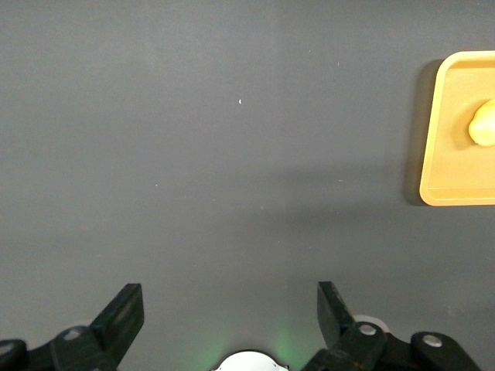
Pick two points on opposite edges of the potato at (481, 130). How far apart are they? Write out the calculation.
Actual span ≈ 6.9 cm
Endpoints: (481, 106), (481, 145)
Apparent span = 145 − 106 = 39 px
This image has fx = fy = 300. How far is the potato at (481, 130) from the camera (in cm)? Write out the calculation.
Distance = focal length × actual span ÷ apparent span = 300 × 6.9 ÷ 39 = 53.1 cm
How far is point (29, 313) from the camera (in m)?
0.650
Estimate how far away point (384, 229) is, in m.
0.597
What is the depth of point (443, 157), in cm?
55.1
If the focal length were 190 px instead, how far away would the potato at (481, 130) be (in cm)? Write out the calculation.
Distance = focal length × actual span ÷ apparent span = 190 × 6.9 ÷ 39 = 33.6 cm
